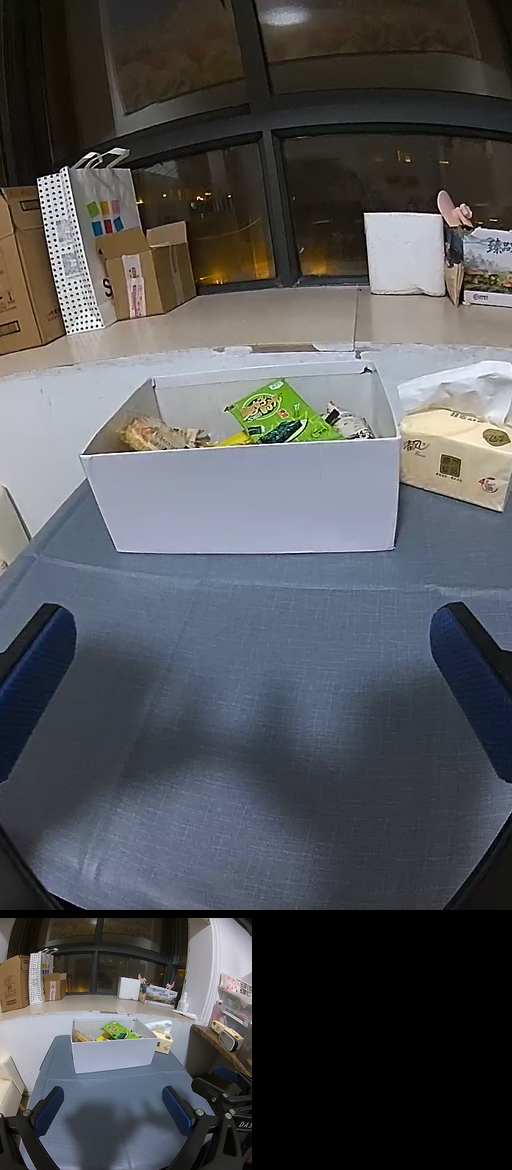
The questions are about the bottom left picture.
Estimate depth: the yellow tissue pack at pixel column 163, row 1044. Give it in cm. 52.5 centimetres
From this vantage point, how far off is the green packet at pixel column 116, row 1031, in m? 0.457 metres
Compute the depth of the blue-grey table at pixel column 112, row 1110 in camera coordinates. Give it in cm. 27.5 centimetres
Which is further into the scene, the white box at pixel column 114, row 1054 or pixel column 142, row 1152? the white box at pixel column 114, row 1054
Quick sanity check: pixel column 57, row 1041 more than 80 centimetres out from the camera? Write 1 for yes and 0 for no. 0
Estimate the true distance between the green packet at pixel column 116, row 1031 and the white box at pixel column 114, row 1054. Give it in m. 0.118 metres
